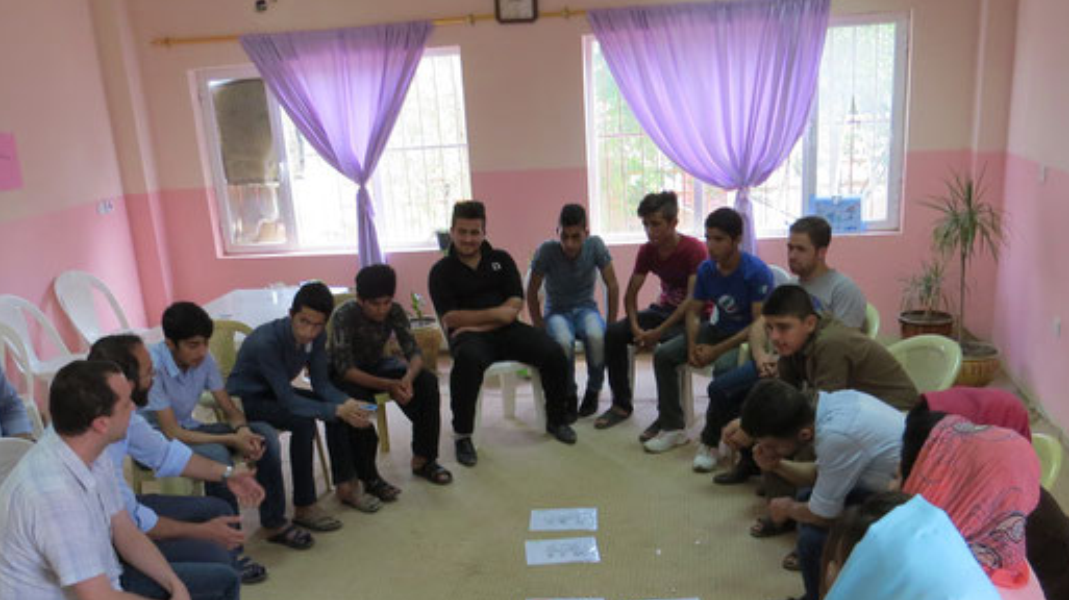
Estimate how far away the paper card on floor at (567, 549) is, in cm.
367.8
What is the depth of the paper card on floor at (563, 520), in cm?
394.3
